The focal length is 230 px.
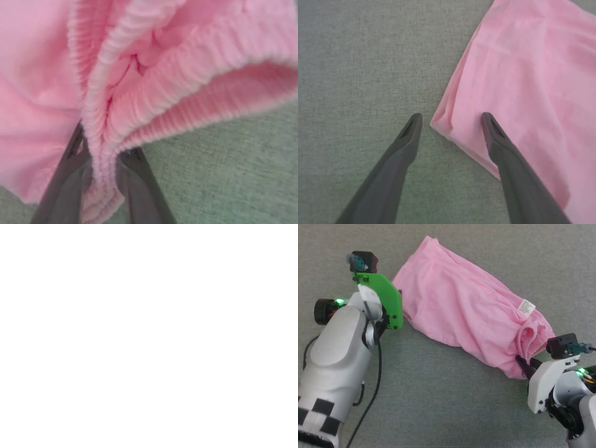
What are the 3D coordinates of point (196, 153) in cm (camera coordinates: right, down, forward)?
(1.8, 1.6, 9.9)

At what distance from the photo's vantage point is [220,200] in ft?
0.320

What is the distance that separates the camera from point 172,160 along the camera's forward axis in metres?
0.099

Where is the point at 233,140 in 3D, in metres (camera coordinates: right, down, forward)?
(0.031, 0.011, 0.099)

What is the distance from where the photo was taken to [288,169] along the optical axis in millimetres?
98

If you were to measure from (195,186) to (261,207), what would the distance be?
24 mm

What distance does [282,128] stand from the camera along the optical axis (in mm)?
99

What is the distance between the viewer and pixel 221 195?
9.8 centimetres

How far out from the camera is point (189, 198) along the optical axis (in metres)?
0.098

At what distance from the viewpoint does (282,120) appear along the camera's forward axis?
9.9 cm

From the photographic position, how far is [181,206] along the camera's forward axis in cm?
9.8

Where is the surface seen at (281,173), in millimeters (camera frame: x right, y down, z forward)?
(47, 22, 98)

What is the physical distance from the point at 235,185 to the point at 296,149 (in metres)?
0.025

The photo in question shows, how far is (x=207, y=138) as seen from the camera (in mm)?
99
